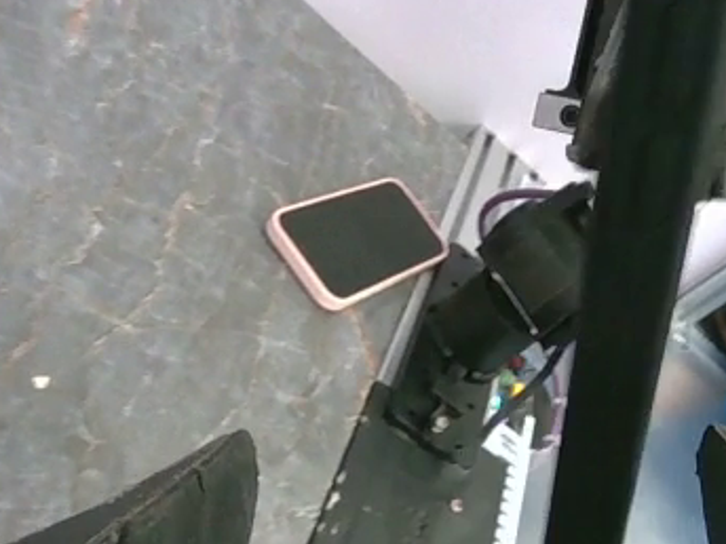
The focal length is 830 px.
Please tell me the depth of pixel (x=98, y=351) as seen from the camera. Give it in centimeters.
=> I'd estimate 42.6 cm.
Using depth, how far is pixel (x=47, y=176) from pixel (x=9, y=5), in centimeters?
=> 12.7 cm
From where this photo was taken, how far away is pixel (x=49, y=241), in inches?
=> Somewhere near 17.6 in.
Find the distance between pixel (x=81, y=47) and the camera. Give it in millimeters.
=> Depth: 546 mm.
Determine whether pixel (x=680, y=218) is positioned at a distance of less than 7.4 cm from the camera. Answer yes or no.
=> no
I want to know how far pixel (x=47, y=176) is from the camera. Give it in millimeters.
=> It's roughly 472 mm from the lens.
